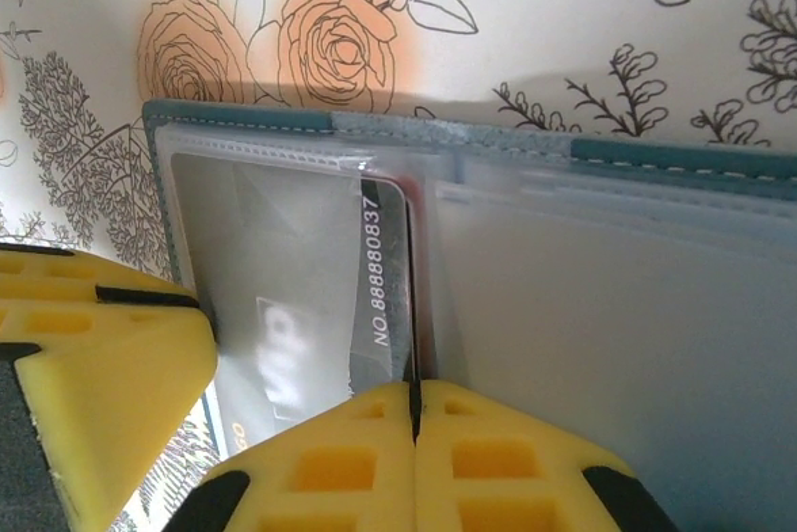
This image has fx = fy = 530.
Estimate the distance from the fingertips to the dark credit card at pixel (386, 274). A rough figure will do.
Approximately 0.03 m
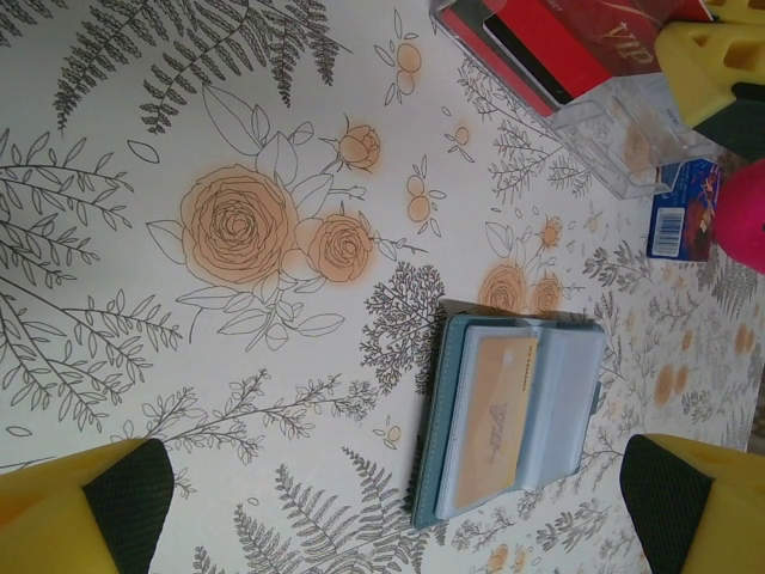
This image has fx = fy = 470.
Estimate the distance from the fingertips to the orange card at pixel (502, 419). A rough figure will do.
Approximately 0.17 m
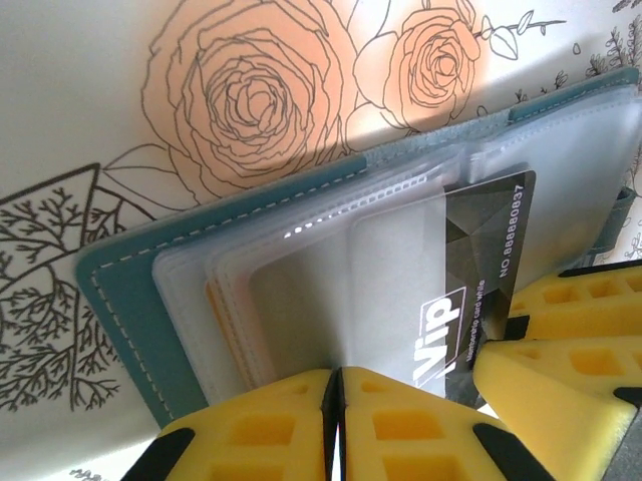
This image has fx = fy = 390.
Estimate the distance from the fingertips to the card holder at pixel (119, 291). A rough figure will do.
Approximately 0.05 m
